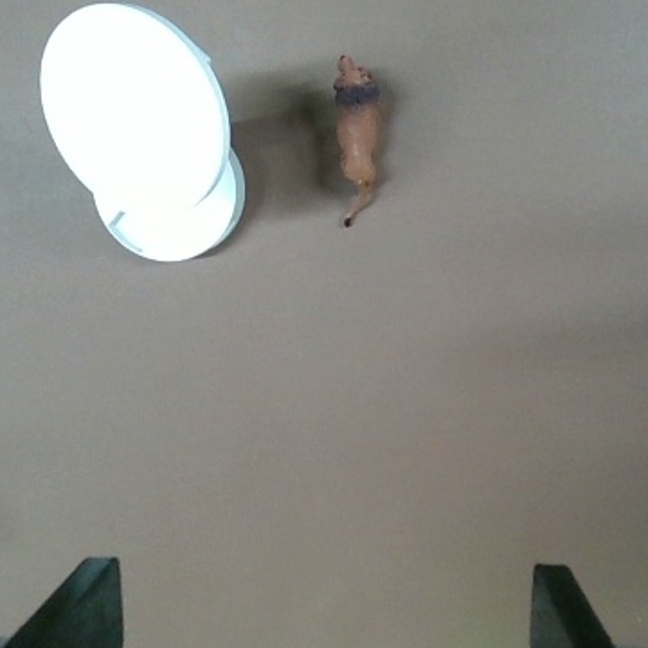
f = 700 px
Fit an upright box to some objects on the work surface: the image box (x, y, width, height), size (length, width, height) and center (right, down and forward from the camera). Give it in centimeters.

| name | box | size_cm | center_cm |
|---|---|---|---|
| white dome device | [40, 4, 205, 257] | [16.5, 11.5, 22.7] | [-11.0, -10.7, 49.1] |
| brown toy animal | [333, 56, 49, 171] | [12.4, 3.3, 7.3] | [2.9, -14.0, 55.2] |

